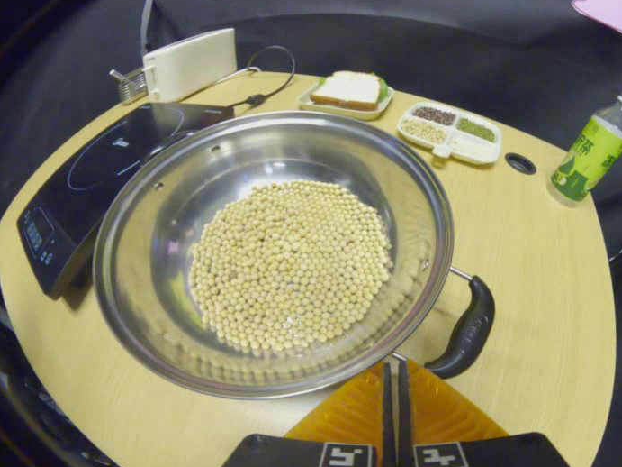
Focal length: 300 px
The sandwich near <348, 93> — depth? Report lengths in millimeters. 432
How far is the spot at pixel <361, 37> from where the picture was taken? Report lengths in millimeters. 552
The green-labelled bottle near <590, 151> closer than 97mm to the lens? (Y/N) N
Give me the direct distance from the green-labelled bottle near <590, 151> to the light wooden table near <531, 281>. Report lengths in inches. 8.6
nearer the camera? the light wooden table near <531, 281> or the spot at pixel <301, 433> spot at pixel <301, 433>
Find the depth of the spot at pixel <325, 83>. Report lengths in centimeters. 46.2
